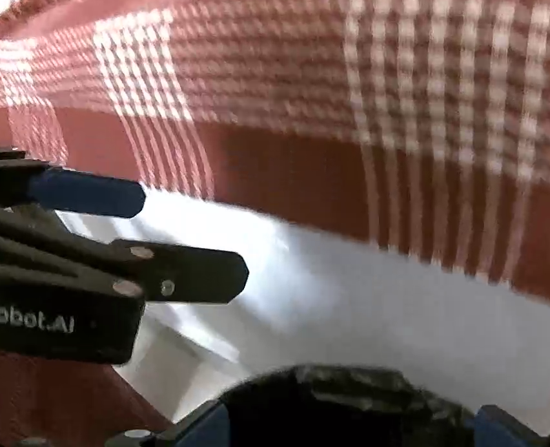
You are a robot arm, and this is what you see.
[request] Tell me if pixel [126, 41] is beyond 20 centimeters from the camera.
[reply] yes
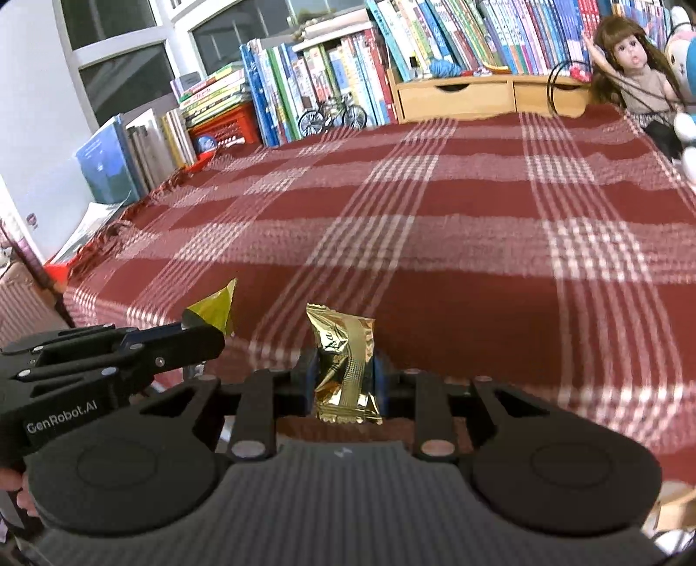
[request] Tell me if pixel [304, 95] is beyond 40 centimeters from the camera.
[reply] yes
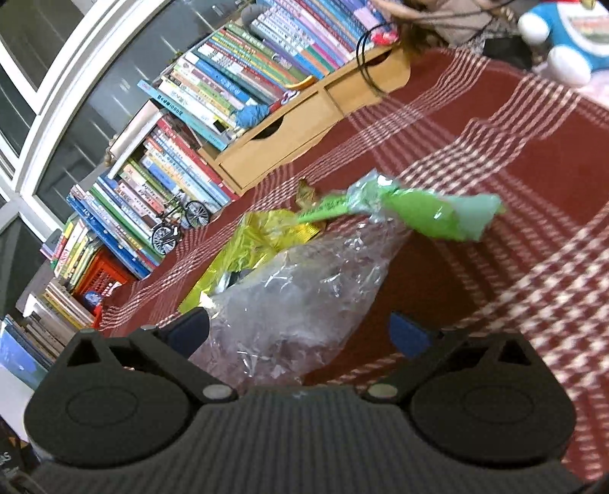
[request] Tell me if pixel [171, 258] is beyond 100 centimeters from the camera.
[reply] no
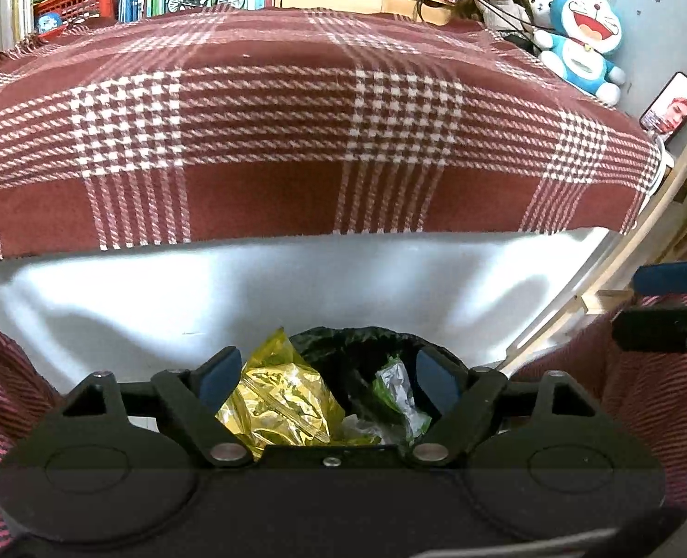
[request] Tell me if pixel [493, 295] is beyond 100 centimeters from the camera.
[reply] no
